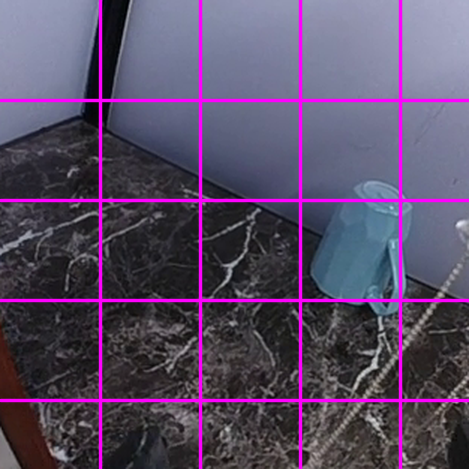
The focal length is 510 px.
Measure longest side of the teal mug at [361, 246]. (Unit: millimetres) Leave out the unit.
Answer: 129
